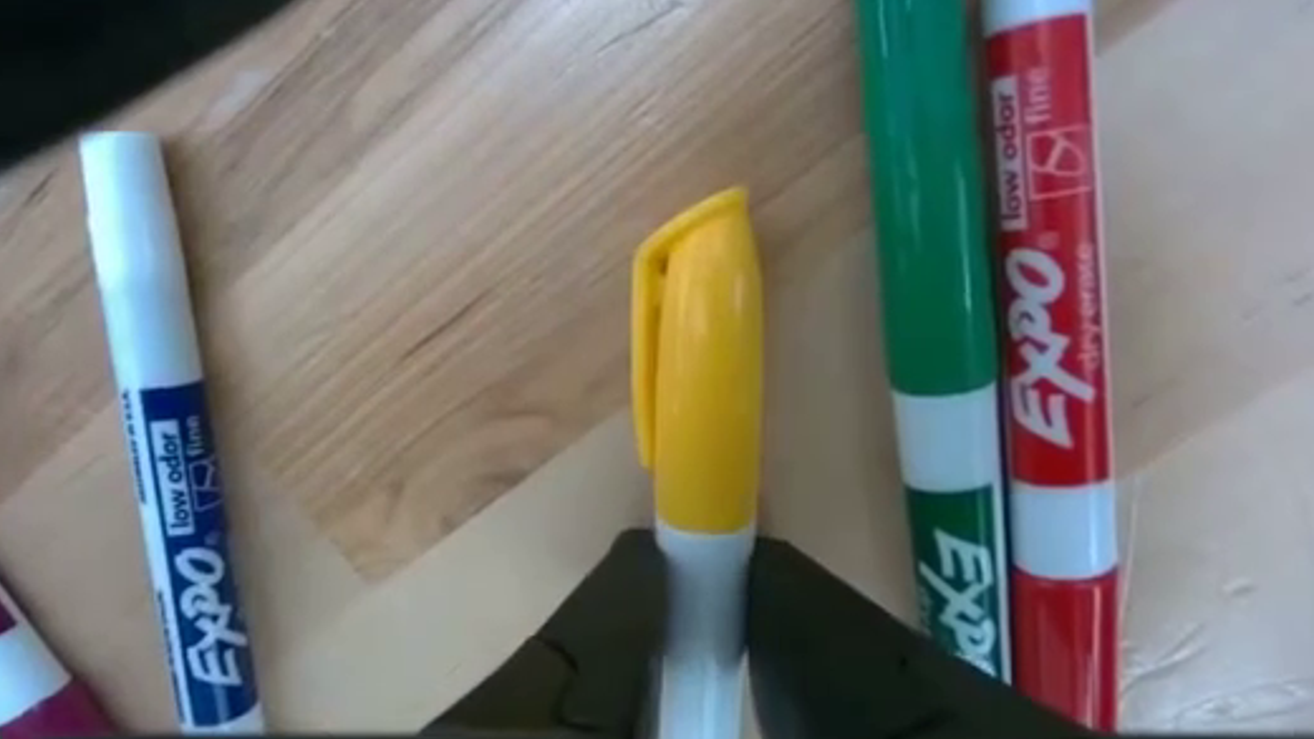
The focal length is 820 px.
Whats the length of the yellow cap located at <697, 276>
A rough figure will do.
roughly 0.04m
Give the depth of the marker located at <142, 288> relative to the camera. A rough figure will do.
roughly 0.10m
